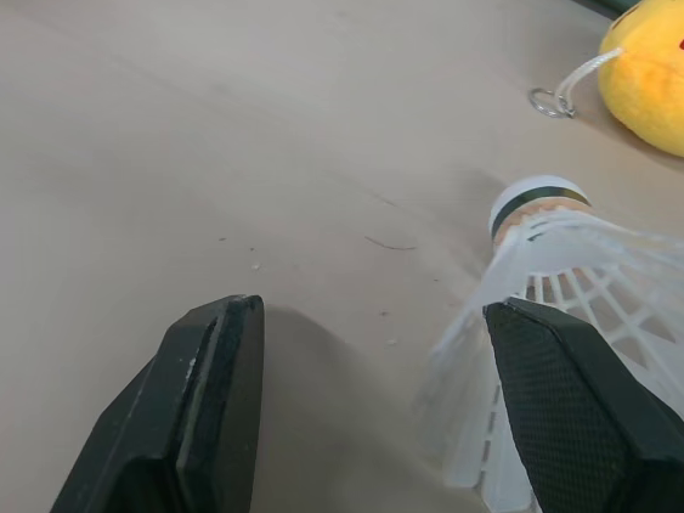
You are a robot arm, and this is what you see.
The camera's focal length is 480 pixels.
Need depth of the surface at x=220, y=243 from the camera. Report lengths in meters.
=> The surface at x=220, y=243 sits about 0.114 m away.
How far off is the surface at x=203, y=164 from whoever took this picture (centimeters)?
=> It's about 13.0 cm away.
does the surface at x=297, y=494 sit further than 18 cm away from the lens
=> No
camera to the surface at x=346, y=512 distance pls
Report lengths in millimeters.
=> The camera is 84 mm from the surface at x=346, y=512.
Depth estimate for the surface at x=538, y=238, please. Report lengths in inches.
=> It's about 5.0 in away.
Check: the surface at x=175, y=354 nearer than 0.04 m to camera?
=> No
